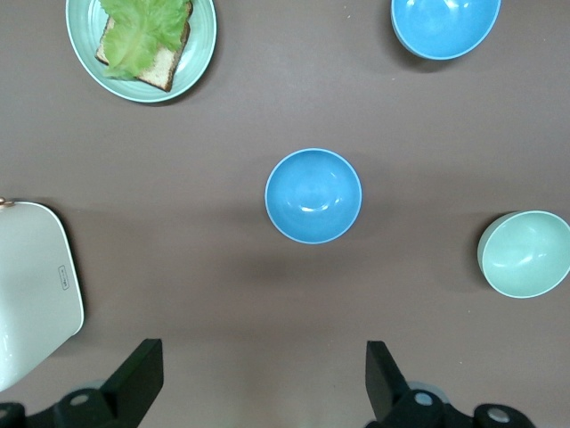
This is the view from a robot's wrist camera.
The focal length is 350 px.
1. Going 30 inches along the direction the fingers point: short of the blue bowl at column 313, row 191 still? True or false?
false
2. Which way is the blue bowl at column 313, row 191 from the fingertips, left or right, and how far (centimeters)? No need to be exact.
right: 5 centimeters
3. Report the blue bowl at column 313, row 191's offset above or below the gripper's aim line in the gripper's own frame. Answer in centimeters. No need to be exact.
up: 7 centimeters
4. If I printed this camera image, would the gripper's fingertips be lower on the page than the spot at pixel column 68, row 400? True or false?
false
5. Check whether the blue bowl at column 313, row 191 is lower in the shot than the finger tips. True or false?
false
